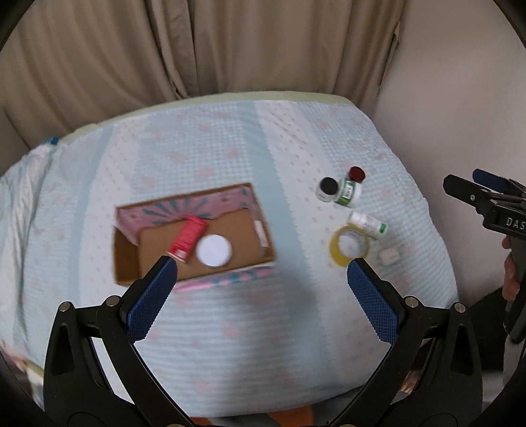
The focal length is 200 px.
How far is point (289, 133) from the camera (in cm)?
63.3
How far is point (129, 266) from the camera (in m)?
0.34
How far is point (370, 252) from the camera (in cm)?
44.3
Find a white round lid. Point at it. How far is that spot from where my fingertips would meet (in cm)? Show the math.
Where the fingertips would meet: pixel (263, 257), depth ≈ 13.1 cm
White round lid: pixel (213, 250), depth ≈ 38.8 cm
Ahead = object depth − fingertip depth = 38.8 − 13.1 = 25.7 cm
Right of the fingertips ≈ -9.9 cm
Down from the fingertips ≈ 5.7 cm
Distance = √(ahead² + right² + down²) = √(25.7² + (-9.9)² + 5.7²) = 28.1 cm
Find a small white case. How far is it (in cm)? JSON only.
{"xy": [388, 256], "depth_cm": 43.2}
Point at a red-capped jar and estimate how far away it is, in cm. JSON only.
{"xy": [357, 173], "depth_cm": 52.6}
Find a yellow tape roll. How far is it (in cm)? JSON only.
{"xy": [348, 245], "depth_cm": 45.4}
